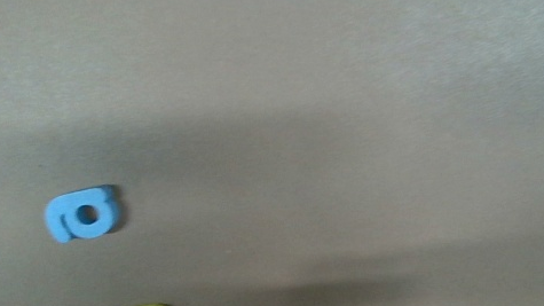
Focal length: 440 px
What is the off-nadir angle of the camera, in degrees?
~10°

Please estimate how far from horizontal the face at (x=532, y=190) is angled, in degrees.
~0°

